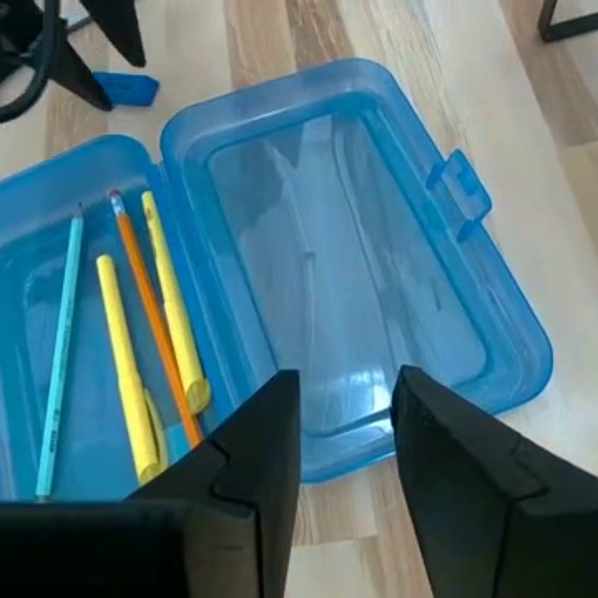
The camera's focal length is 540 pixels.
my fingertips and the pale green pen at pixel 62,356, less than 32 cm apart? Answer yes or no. yes
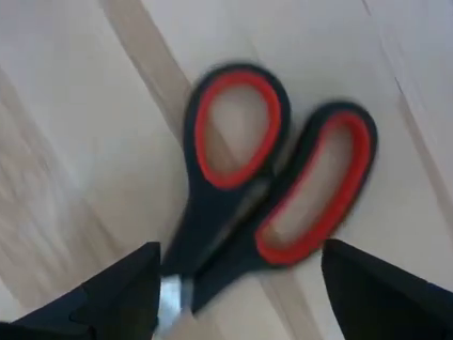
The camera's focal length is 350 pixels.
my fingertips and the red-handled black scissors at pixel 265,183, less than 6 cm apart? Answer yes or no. yes
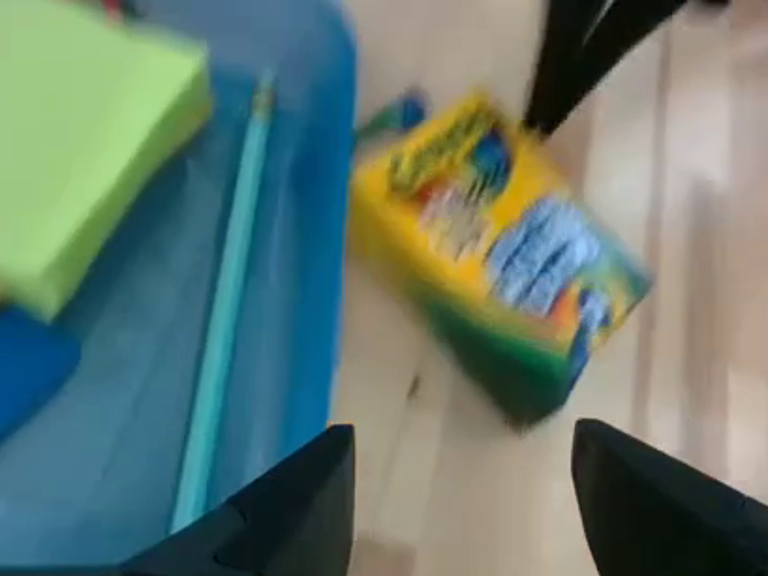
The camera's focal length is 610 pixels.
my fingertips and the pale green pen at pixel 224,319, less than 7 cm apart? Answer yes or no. no
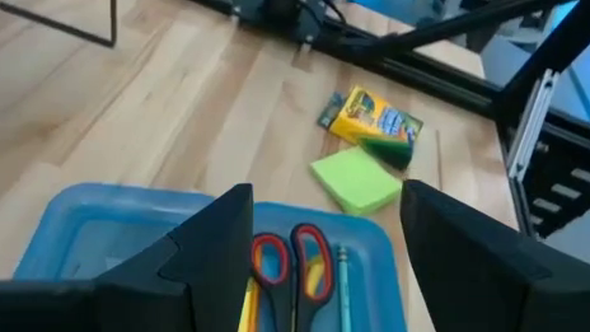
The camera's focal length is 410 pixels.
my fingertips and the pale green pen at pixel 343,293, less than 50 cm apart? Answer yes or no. yes
